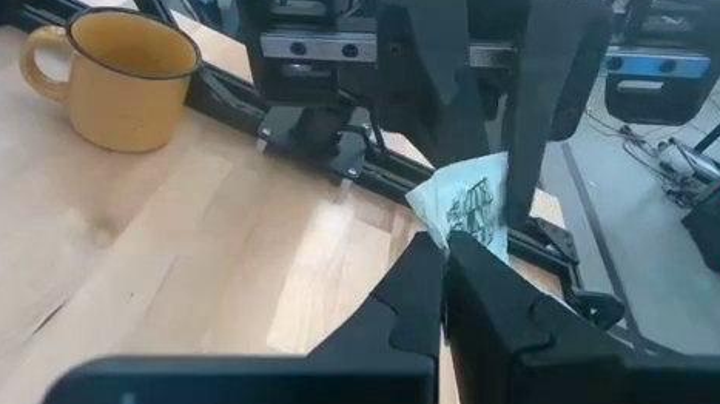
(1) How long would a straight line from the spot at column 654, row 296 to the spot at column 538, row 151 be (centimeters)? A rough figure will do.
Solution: about 282 cm
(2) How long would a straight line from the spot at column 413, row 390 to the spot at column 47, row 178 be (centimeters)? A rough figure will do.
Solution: about 48 cm
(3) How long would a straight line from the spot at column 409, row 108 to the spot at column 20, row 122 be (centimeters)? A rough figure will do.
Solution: about 43 cm
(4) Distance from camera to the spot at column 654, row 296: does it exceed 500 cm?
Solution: no
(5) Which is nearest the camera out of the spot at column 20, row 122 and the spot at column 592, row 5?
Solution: the spot at column 592, row 5
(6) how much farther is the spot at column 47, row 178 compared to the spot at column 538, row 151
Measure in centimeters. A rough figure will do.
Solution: about 30 cm
